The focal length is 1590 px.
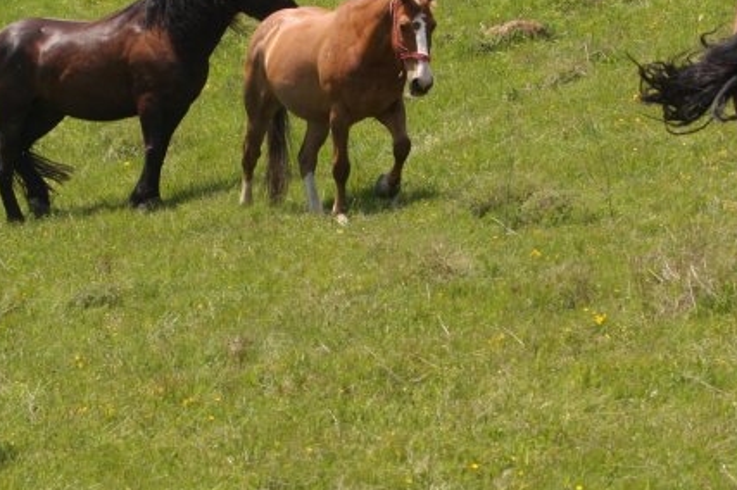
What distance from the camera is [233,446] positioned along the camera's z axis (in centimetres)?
1140

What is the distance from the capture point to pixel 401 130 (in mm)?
18417

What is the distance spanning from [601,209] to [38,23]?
8.23 m

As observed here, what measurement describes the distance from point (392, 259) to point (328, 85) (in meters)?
3.24

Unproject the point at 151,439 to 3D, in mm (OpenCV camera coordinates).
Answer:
(-1611, 1441, 11720)

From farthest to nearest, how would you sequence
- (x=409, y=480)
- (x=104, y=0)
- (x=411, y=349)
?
1. (x=104, y=0)
2. (x=411, y=349)
3. (x=409, y=480)

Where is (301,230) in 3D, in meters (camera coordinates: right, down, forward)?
(-0.75, -0.16, 17.59)

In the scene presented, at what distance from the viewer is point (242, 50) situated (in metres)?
26.5

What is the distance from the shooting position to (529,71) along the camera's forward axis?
75.0 feet

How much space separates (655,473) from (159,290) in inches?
281

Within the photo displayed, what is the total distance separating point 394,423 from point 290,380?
1.46 m

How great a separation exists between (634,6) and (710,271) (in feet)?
38.4

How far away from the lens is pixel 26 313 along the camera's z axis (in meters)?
16.0

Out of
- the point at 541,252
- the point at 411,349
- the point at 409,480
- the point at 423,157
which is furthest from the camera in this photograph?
the point at 423,157

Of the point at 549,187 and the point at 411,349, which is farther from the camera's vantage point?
the point at 549,187

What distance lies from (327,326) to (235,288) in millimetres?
2026

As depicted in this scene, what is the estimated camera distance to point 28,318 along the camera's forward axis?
51.9 ft

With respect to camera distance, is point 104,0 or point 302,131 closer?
point 302,131

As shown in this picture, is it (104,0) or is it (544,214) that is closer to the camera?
(544,214)

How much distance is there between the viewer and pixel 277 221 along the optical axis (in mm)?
18229

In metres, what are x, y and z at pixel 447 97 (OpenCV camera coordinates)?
(1.11, -2.09, 22.54)

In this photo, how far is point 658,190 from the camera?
17.2 m

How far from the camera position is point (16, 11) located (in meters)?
31.3
